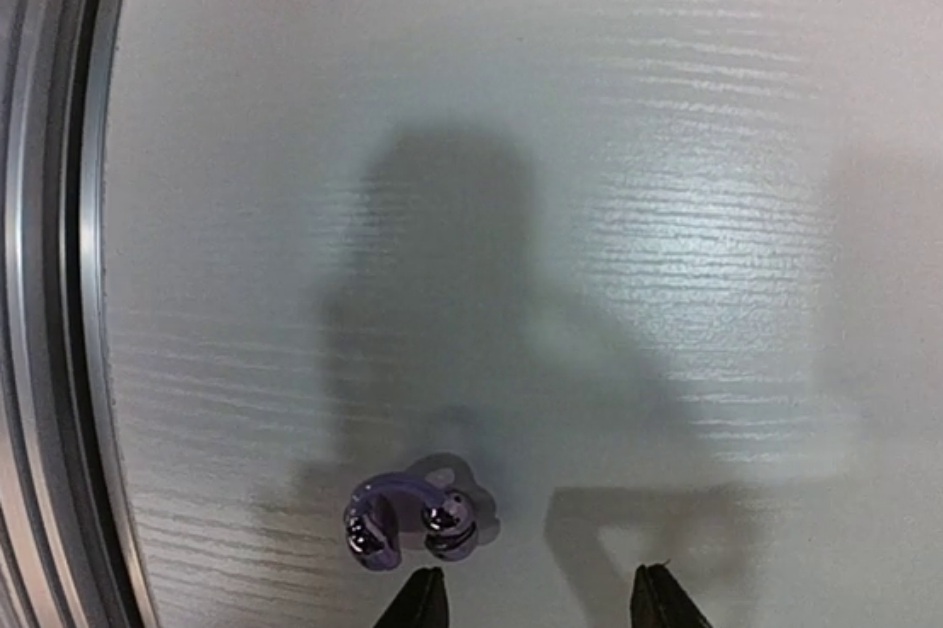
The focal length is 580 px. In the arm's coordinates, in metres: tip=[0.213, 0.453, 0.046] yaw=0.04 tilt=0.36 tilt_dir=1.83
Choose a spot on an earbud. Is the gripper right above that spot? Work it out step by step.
Earbud: at (448, 513)
Where the gripper would land: (550, 507)
Offset right in the image: about -0.022 m
Offset up in the image: about 0.003 m
Image right, in the arm's axes = (cos(yaw), sin(yaw)) = (cos(0.04), sin(0.04)) = (0.999, 0.040)
Image up, in the arm's axes = (-sin(yaw), cos(yaw)) = (-0.040, 0.999)
Move = offset right * image right + offset up * image up = -0.022 * (0.999, 0.040) + 0.003 * (-0.040, 0.999) = (-0.022, 0.002) m
New position = tip + move = (0.213, 0.453) + (-0.022, 0.002) = (0.191, 0.455) m
Length of the move = sqrt((-0.022)^2 + 0.002^2) = 0.022 m
Lined up (within 0.02 m)? 0.022 >= 0.02, so no
